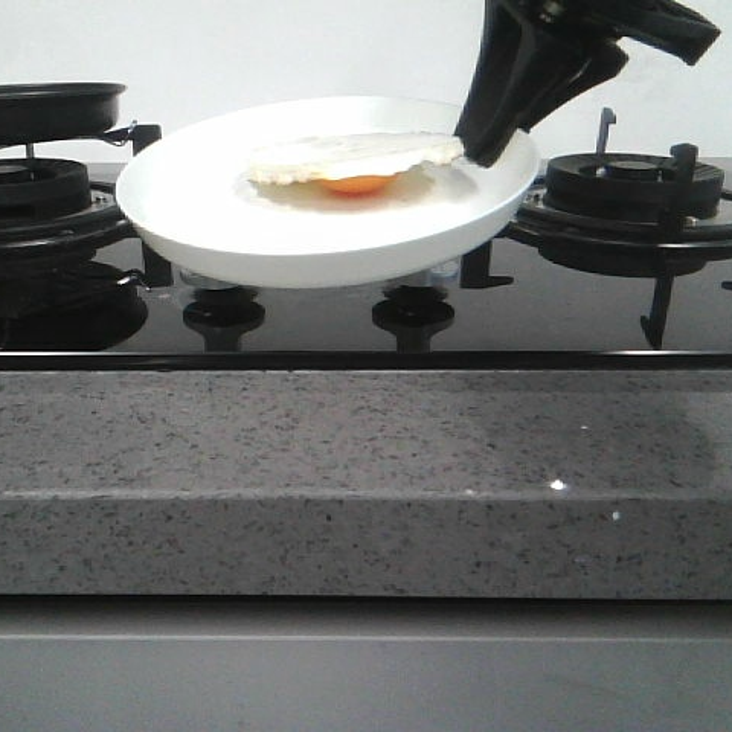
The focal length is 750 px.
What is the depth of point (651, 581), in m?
0.24
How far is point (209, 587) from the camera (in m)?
0.24
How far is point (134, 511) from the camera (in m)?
0.23
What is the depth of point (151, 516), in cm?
23.5
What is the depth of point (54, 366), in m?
0.31
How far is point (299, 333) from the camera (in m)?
0.86
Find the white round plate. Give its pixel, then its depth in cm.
(185, 180), 37.8 cm
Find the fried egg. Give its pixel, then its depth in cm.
(348, 163), 30.3 cm
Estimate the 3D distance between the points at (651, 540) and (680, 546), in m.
0.01
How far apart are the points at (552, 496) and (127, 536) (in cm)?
13.3
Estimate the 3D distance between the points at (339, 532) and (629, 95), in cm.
69.2
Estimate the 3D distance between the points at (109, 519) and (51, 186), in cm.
32.2
